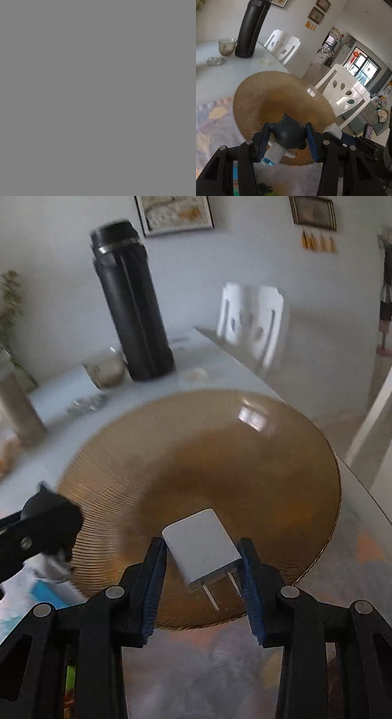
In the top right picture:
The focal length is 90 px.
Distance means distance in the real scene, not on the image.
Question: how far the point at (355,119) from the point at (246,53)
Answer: 2.065 m

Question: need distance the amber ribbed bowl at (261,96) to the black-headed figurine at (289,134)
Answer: 0.183 m

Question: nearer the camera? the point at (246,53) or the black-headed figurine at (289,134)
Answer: the black-headed figurine at (289,134)

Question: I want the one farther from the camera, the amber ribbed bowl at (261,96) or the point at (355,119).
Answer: the point at (355,119)

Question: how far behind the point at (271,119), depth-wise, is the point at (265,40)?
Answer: 0.571 m

